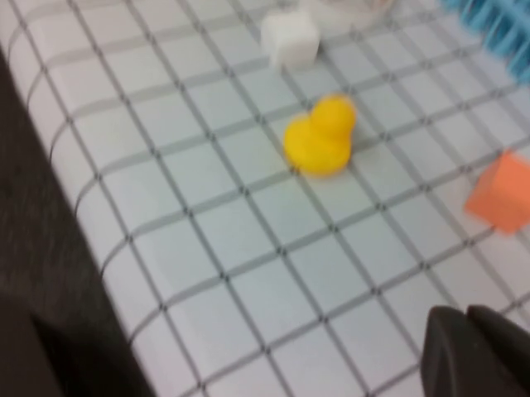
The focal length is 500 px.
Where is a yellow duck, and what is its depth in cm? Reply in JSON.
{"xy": [317, 140], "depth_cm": 39.3}
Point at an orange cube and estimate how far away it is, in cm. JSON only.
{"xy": [499, 198], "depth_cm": 39.2}
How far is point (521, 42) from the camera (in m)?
0.47
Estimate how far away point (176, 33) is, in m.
0.46
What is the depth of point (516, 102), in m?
0.51
